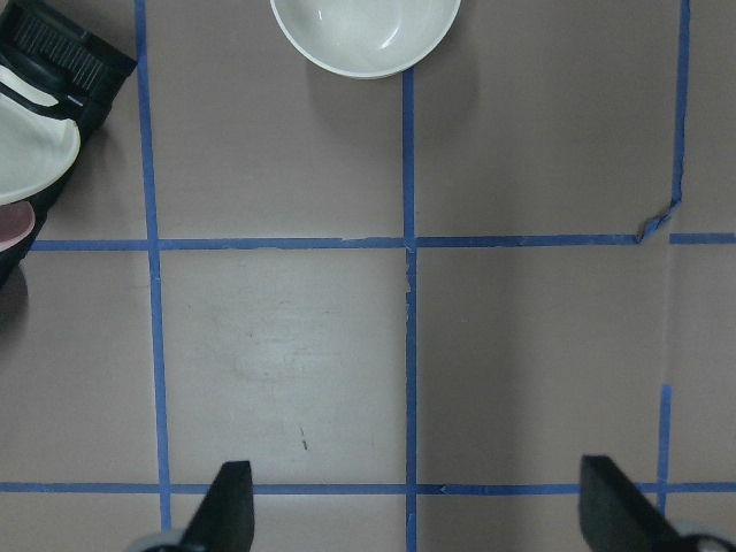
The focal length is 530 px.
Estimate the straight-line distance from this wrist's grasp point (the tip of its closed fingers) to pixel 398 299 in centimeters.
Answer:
34.9

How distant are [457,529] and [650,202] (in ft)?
1.20

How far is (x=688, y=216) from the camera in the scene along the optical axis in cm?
49.1

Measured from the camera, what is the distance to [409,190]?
19.53 inches

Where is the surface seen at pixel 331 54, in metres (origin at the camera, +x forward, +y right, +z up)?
(0.468, -0.036, 0.194)

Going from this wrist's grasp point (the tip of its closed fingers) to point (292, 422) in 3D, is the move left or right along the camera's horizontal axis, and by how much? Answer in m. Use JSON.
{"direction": "left", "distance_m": 0.091}

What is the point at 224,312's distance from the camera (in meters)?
0.51

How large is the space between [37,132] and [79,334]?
0.19m

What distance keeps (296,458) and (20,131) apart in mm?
383

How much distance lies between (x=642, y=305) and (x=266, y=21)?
0.44 meters

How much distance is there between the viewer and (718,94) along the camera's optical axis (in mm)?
480

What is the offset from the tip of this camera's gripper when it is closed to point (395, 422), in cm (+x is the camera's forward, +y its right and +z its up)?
(35.8, 1.0, -8.5)

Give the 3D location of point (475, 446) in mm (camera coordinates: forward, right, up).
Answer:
(518, 100, -167)

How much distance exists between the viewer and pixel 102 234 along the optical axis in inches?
20.01

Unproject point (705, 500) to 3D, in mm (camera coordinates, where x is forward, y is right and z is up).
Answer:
(516, 324, -220)

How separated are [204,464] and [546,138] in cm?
45.5

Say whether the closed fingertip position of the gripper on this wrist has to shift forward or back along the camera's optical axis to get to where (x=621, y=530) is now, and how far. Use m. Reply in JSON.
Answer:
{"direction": "back", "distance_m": 0.040}

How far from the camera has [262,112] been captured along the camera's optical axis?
0.49m

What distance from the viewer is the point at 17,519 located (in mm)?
539

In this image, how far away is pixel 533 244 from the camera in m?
0.50

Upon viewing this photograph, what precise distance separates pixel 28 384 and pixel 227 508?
0.51m

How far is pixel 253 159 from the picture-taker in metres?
0.50

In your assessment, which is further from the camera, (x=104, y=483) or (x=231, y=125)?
(x=104, y=483)

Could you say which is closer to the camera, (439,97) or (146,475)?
(439,97)
